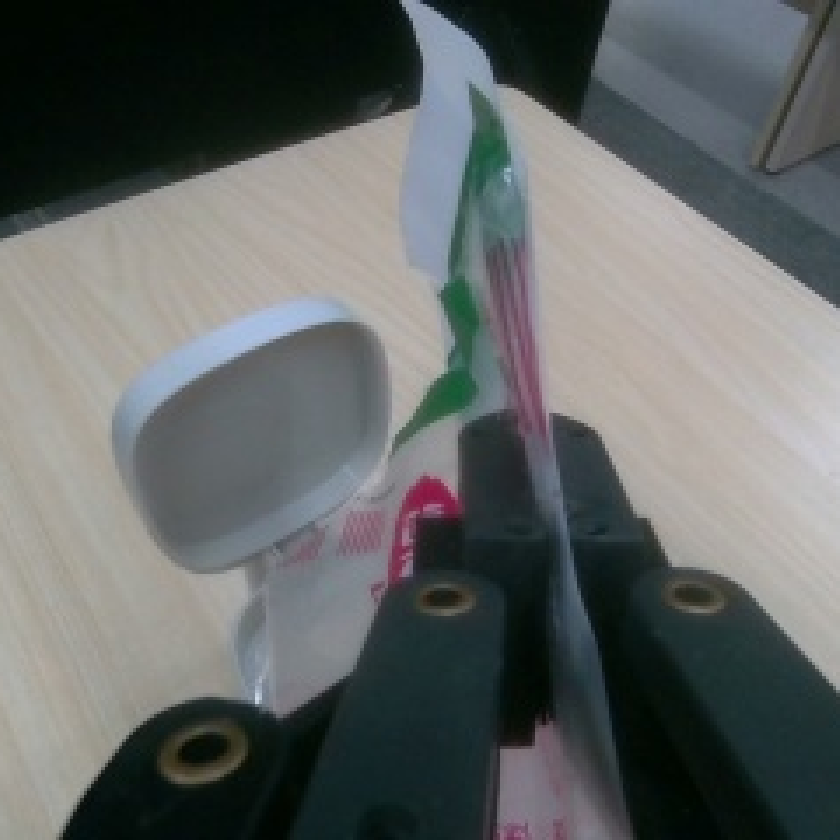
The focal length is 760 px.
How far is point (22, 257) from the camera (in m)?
0.451
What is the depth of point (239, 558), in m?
0.220
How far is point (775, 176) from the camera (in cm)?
167.9
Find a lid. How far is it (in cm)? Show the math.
Pixel: (253, 418)
Endpoints: (131, 495), (388, 367)
Apparent span = √((388 - 131)² + (495 - 367)²) = 287 px
Actual span ≈ 7.5 cm
Depth = focal length · actual span / apparent span = 760 · 7.5 / 287 = 19.9 cm
